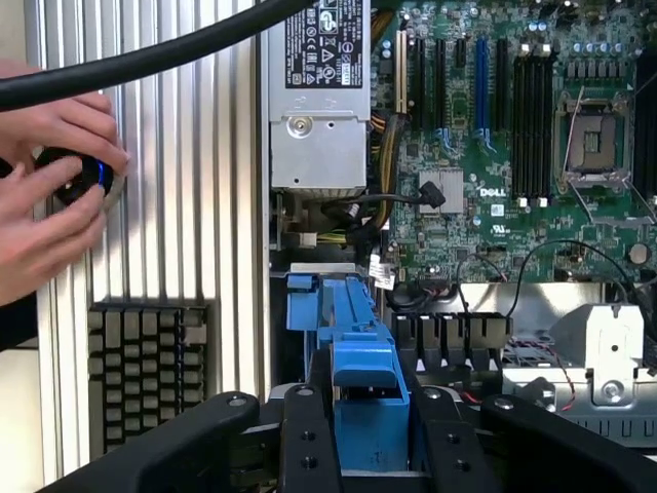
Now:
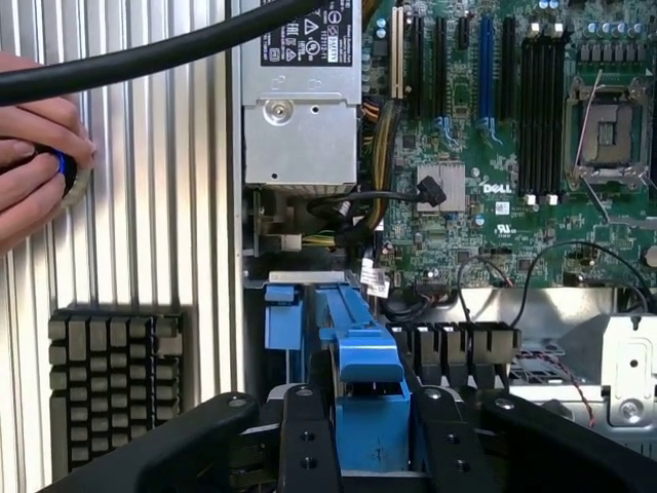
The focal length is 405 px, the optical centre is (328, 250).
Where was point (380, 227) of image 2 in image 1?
[386, 226]
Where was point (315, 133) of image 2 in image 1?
[331, 144]
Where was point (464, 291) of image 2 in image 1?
[463, 286]
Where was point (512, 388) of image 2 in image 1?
[505, 371]
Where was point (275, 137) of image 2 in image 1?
[297, 147]
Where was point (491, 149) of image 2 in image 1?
[486, 156]
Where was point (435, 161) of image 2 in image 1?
[436, 168]
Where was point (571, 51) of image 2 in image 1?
[558, 68]
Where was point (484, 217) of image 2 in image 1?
[480, 218]
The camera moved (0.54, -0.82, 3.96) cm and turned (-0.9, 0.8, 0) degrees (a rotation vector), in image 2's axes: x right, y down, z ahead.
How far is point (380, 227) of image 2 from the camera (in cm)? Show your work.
Match in image 1: (386, 226)
Lens distortion: small
With the camera's turn undone = (386, 226) rotated by (0.9, -0.8, 0) degrees = (380, 220)
Shift in y = 220 - 227 = -7 px, too small to triangulate
Depth by eye ≈ 32.9 cm
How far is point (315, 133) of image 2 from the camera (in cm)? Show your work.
Match in image 1: (331, 144)
Lens distortion: small
With the camera's turn undone = (331, 144) rotated by (0.9, -0.8, 0) degrees = (325, 137)
Shift in x = 325 - 315 = 10 px
Pixels from centre = 325 - 328 = -3 px
Depth = (focal length × move right - pixels from centre × move ahead) / shift = (405 × 0.54 - (-3) × 3.96) / 10 = (218.7 - (-11.88)) / 10 = 230.58 / 10 = 23.1 cm
